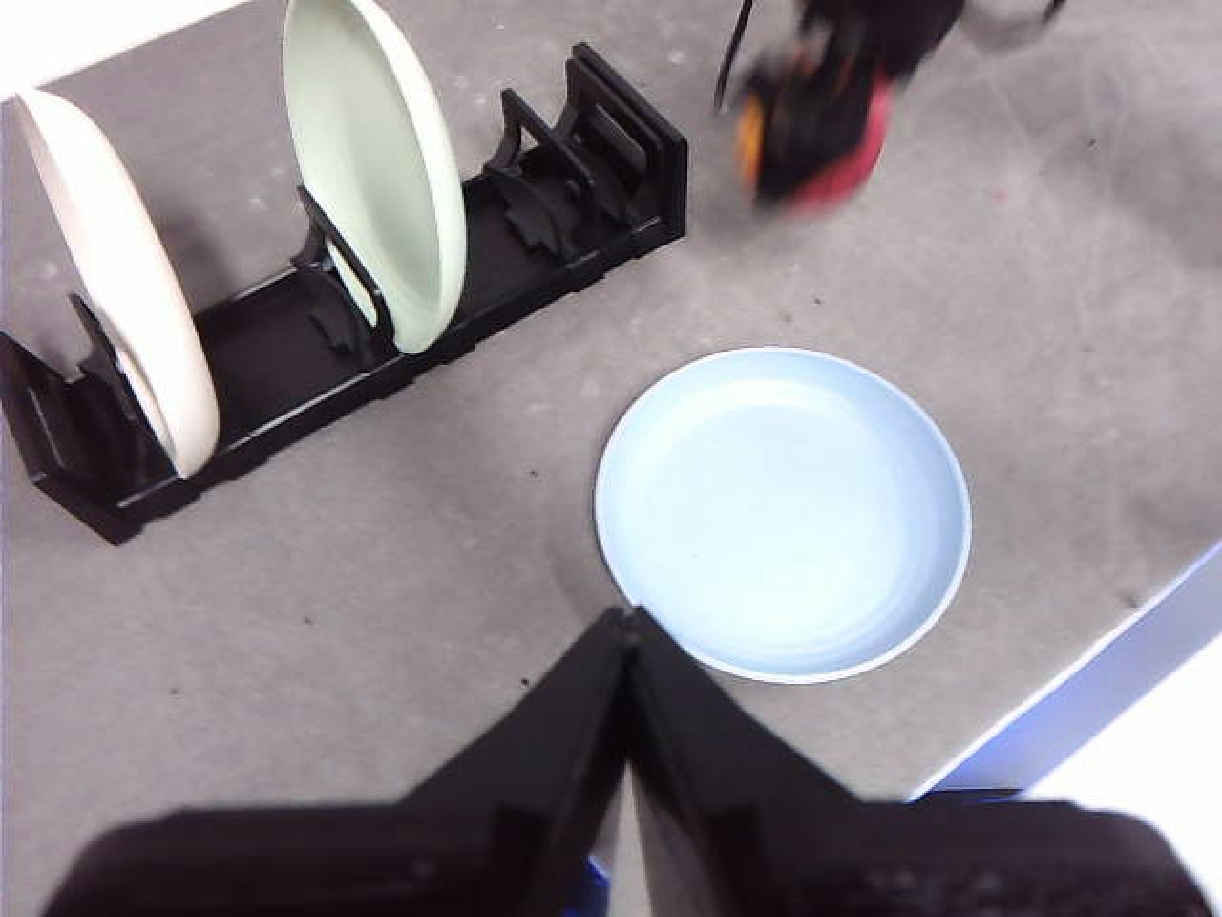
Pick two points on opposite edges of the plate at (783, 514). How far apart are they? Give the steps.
Physical size ≈ 19.8 cm
Opposite edges: (646, 392), (923, 632)
Apparent size = √((923 - 646)² + (632 - 392)²) = 367 px
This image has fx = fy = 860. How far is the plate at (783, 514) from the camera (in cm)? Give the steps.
Depth = focal length × physical size / apparent size = 860 × 19.8 / 367 = 46.4 cm
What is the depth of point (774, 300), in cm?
56.0
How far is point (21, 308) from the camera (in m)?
0.583
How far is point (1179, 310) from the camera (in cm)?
54.3
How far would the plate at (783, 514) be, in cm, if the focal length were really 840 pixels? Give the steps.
Depth = focal length × physical size / apparent size = 840 × 19.8 / 367 = 45.3 cm
